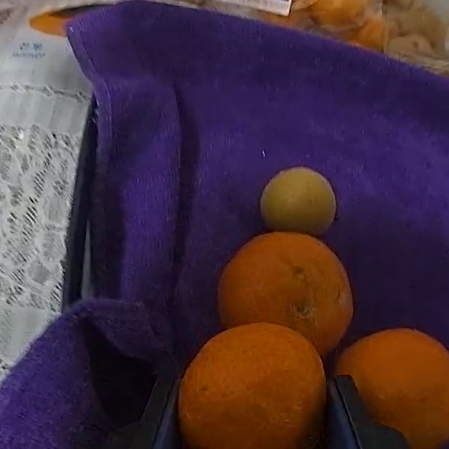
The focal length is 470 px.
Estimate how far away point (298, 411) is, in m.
0.104
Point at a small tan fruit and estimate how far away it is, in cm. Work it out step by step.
Position in the image: (298, 202)
Endpoints: (262, 196), (336, 204)
Span in pixels = √((336 − 262)² + (204 − 196)²) = 74 px
True span ≈ 2.7 cm
Depth = focal length × true span ÷ span in pixels = 470 × 2.7 ÷ 74 = 17.1 cm
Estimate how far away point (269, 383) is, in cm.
10.3
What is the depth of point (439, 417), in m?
0.122
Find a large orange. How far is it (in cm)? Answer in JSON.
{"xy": [251, 398], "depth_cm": 10.1}
